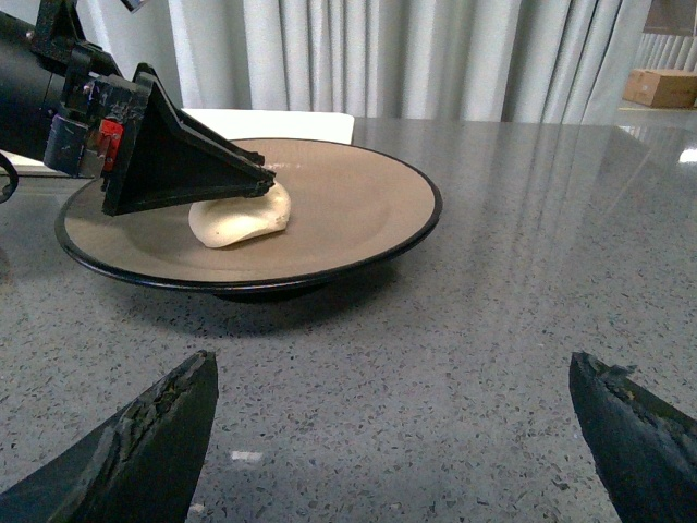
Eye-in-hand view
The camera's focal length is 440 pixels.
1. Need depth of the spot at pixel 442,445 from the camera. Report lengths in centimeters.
16.7 cm, roughly.
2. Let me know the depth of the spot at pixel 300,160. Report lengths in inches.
About 13.5 in.
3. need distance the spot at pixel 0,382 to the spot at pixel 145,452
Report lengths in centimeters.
It comes to 17.4 cm.
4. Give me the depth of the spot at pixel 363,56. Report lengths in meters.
It's about 0.638 m away.
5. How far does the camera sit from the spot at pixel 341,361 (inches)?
Its depth is about 8.1 in.
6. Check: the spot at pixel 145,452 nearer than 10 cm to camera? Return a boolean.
true
